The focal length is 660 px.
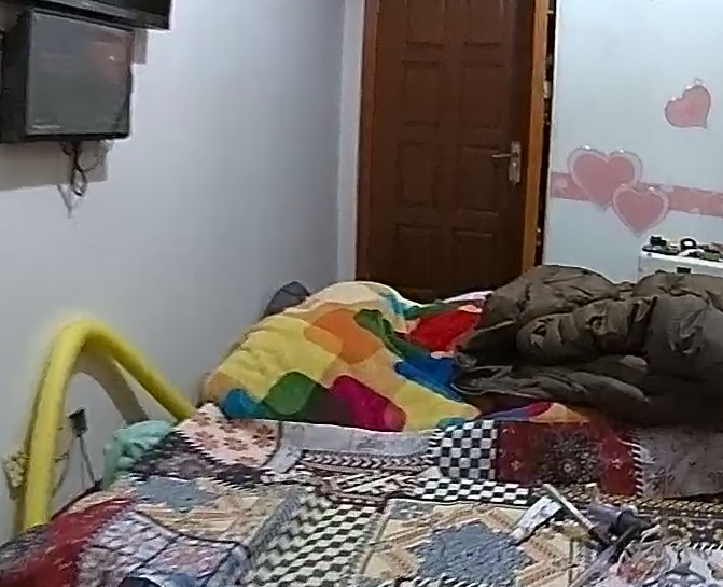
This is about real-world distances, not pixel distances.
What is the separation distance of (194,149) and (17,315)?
87.8 centimetres

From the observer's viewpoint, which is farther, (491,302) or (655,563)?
(491,302)

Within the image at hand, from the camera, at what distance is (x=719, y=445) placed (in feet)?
2.665

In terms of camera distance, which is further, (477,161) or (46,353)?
(477,161)

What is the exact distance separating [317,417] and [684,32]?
6.945ft

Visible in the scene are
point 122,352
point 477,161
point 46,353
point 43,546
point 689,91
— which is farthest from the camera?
point 477,161

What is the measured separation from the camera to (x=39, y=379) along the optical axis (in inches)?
55.69

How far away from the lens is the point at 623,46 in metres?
2.282

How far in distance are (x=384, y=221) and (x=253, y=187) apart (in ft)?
3.368

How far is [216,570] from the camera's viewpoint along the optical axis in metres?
0.593

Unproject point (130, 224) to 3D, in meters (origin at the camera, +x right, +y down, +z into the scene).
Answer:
(-0.635, -0.203, 1.746)

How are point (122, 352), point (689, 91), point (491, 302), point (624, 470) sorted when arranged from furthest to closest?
point (689, 91), point (122, 352), point (491, 302), point (624, 470)

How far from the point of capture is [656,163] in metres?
2.325

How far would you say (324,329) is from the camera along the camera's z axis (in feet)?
3.943

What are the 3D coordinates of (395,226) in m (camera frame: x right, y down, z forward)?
(0.169, -0.337, 3.326)

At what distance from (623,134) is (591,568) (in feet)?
6.894

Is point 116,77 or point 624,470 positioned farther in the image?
point 116,77

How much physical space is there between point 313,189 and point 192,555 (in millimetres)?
2544

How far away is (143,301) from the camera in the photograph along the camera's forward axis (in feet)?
5.975

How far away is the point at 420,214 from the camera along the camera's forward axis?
327.3 centimetres

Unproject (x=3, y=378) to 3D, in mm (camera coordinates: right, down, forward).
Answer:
(-794, 155, 1300)

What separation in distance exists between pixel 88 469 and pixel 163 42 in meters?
1.199

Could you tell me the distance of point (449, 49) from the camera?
10.066 feet
